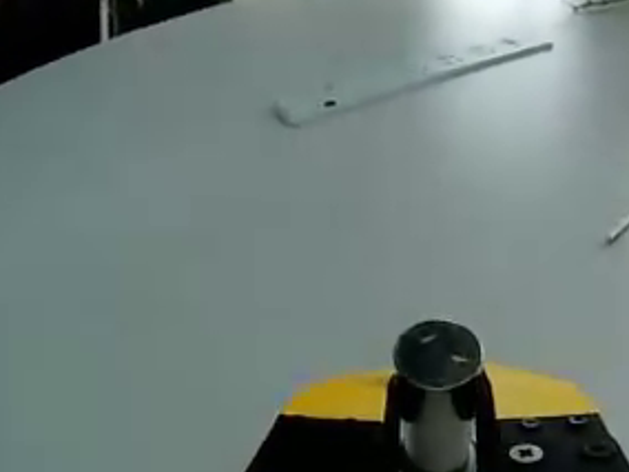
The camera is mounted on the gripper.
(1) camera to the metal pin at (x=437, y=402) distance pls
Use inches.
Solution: 4.0 in
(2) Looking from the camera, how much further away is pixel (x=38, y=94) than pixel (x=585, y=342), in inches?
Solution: 16.6 in
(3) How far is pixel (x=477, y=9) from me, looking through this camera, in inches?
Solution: 21.6 in
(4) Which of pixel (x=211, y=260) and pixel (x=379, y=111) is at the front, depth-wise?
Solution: Pixel (x=211, y=260)
